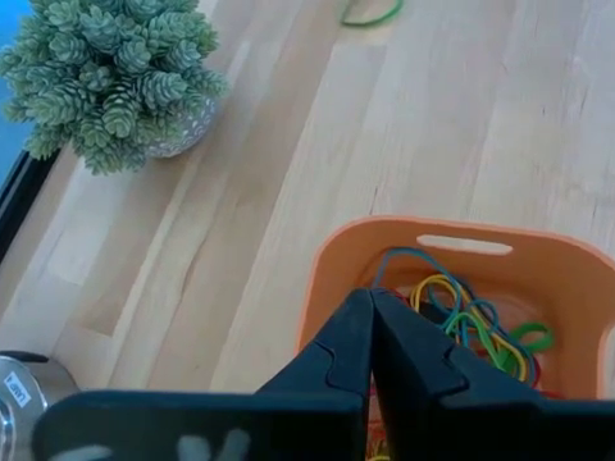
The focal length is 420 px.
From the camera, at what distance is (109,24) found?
0.245 meters

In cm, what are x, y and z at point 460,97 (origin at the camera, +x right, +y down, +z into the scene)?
(11.6, -10.1, 31.2)

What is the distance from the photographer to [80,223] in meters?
0.367

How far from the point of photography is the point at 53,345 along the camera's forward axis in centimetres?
33.1

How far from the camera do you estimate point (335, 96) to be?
1.126 feet

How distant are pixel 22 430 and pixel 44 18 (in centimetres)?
26.4

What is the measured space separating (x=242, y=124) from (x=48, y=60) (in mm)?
145

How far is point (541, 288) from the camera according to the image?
227mm

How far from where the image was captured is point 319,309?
0.715 ft

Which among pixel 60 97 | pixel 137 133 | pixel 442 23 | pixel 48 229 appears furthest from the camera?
pixel 48 229

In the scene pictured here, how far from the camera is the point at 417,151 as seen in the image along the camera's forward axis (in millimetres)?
306

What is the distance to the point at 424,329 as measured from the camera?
79 millimetres

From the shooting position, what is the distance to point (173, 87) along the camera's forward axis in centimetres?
26.4

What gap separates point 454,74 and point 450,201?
10.8cm

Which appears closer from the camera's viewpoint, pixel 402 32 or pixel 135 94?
pixel 135 94

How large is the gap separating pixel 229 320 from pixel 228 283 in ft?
0.091

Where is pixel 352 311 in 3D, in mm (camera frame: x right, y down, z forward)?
(10, 18, 89)

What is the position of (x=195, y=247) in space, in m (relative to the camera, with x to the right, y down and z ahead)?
(-0.088, 0.014, 0.327)

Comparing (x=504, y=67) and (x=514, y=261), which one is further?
(x=504, y=67)

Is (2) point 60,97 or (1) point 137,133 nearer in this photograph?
(2) point 60,97

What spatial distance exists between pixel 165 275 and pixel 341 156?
165mm

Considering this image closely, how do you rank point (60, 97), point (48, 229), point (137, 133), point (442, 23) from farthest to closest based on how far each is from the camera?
1. point (48, 229)
2. point (442, 23)
3. point (137, 133)
4. point (60, 97)

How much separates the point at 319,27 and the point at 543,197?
241mm
